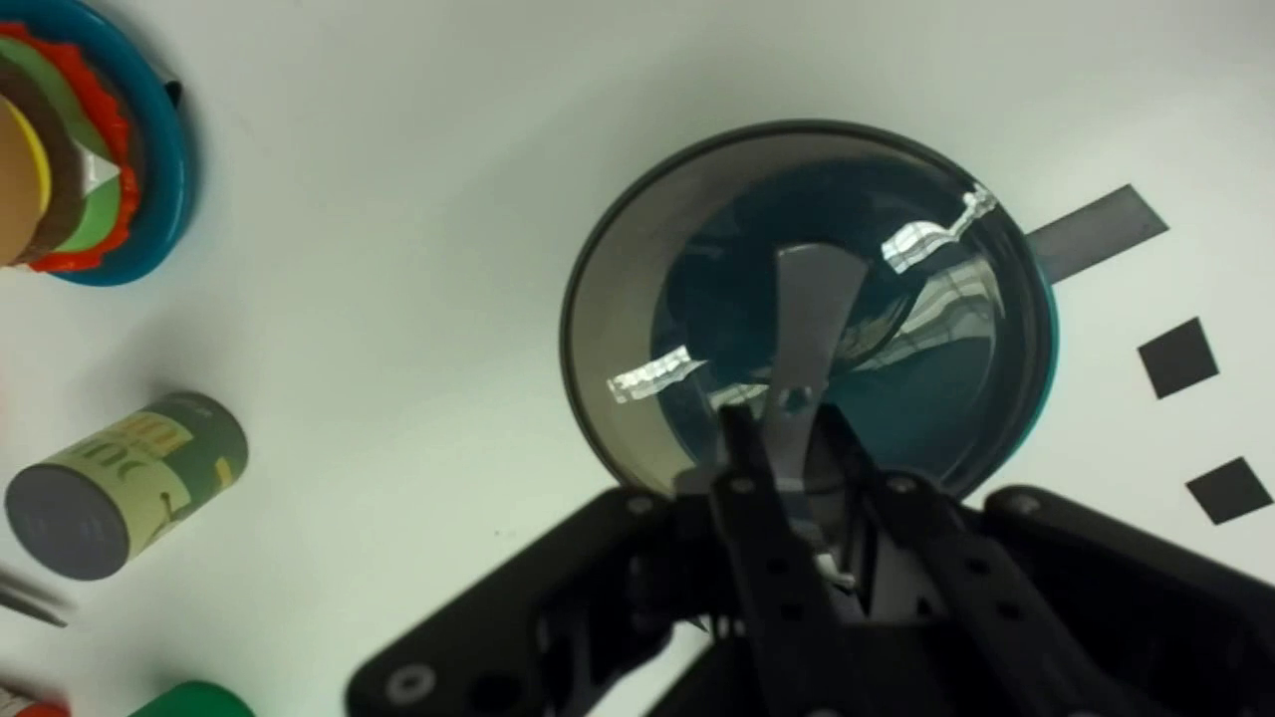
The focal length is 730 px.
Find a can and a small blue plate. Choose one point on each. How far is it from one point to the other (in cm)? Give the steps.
Can: at (138, 479), depth ≈ 24.3 cm
Small blue plate: at (172, 204), depth ≈ 24.7 cm
Offset in the image plane ≈ 9.3 cm
Depth offset = 24.7 - 24.3 = 0.4 cm
Distance = sqrt(offset in the image plane^2 + depth offset^2) = sqrt(9.3^2 + 0.4^2) = 9.3 cm
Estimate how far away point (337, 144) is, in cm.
24.1
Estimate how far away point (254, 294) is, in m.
0.266
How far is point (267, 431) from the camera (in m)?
0.287
